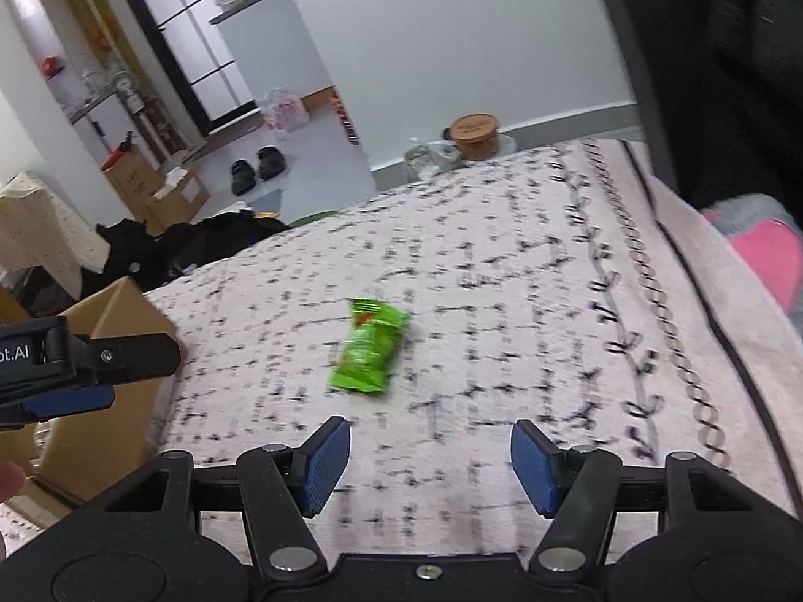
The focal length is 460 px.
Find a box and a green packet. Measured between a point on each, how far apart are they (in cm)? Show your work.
Box: at (90, 450), depth: about 24.8 cm
Green packet: at (370, 348), depth: about 27.1 cm
Gap in the image plane: about 21.7 cm
Depth gap = 27.1 - 24.8 = 2.3 cm
Total distance = sqrt(gap in the image plane^2 + depth gap^2) = sqrt(21.7^2 + 2.3^2) = 21.8 cm
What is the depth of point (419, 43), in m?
1.105
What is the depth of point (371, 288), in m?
0.339
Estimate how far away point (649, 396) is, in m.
0.198
